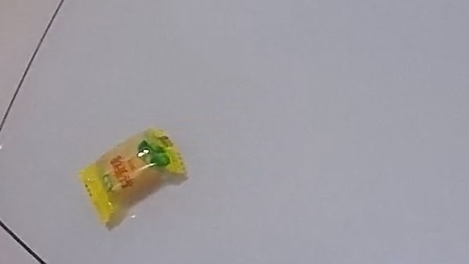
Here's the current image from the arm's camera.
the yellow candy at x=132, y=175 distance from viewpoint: 24 cm.
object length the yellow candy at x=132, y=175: 5 cm.
